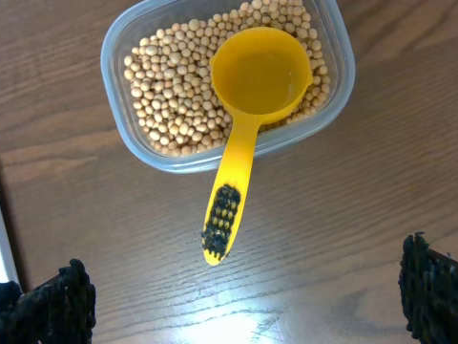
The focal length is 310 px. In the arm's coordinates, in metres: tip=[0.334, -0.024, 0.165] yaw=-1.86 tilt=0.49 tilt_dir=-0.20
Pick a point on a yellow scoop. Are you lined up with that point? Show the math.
Yellow scoop: at (260, 62)
Where the gripper would land: (244, 223)
Offset right in the picture ≈ 0.011 m
Offset up in the picture ≈ 0.118 m
Picture right, in the arm's axes = (cos(yaw), sin(yaw)) = (cos(-1.86), sin(-1.86)) = (-0.285, -0.958)
Picture up, in the arm's axes = (-sin(yaw), cos(yaw)) = (0.958, -0.285)
Move = offset right × picture right + offset up × picture up = 0.011 × (-0.285, -0.958) + 0.118 × (0.958, -0.285) = (0.110, -0.044) m
Goal = tip + move = (0.334, -0.024) + (0.110, -0.044) = (0.444, -0.068) m
Length of the move = √(0.110² + (-0.044)²) = 0.118 m
Lined up (within 0.02 m)? 0.118 ≥ 0.02, so no
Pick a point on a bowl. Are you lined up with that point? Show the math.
Bowl: at (194, 162)
Where the gripper would land: (244, 223)
Offset right in the picture ≈ -0.033 m
Offset up in the picture ≈ 0.047 m
Picture right, in the arm's axes = (cos(yaw), sin(yaw)) = (cos(-1.86), sin(-1.86)) = (-0.285, -0.958)
Picture up, in the arm's axes = (-sin(yaw), cos(yaw)) = (0.958, -0.285)
Move = offset right × picture right + offset up × picture up = -0.033 × (-0.285, -0.958) + 0.047 × (0.958, -0.285) = (0.054, 0.018) m
Goal = tip + move = (0.334, -0.024) + (0.054, 0.018) = (0.388, -0.006) m
Length of the move = √(0.054² + 0.018²) = 0.057 m
Lined up (within 0.02 m)? 0.057 ≥ 0.02, so no
